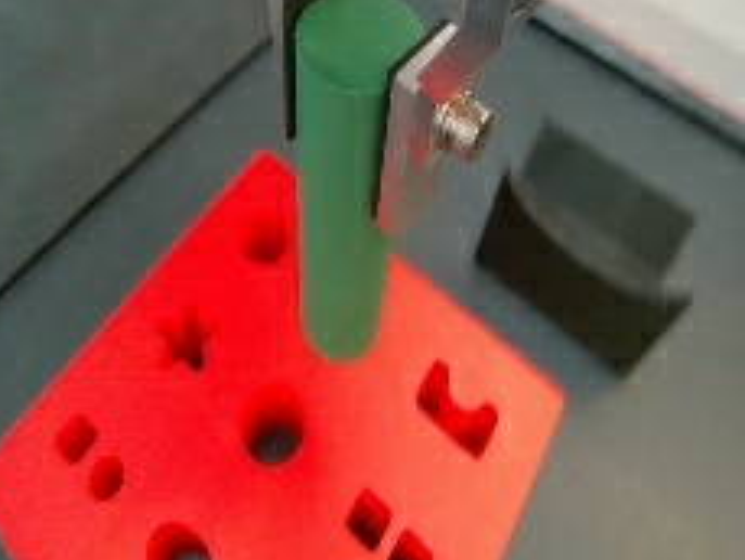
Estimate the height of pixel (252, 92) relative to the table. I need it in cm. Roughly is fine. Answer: 0
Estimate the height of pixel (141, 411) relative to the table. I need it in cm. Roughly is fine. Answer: 5
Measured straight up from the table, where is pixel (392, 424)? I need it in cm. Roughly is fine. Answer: 5
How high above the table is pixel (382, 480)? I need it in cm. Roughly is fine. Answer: 5
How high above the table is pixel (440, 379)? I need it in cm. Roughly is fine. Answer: 4
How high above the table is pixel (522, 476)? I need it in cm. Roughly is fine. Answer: 5
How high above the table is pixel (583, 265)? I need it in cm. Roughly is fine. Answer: 5
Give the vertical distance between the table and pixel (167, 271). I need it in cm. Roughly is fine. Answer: 5
